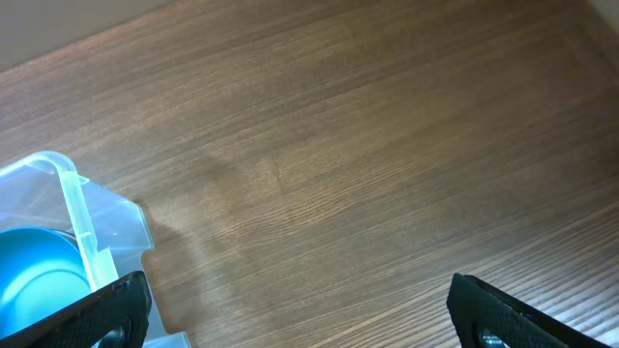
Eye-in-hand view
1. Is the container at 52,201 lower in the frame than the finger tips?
No.
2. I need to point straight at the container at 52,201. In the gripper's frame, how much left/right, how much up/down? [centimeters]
25.7 centimeters to the left, 8.5 centimeters down.
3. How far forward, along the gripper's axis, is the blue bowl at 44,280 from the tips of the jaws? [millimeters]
185 millimeters.
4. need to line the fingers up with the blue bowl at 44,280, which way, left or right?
Left.
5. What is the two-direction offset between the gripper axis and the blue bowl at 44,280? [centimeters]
28.7 centimeters to the left, 17.6 centimeters down.
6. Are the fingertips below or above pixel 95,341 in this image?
Above.
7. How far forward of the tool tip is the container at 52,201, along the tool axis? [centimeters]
19.9 centimeters.
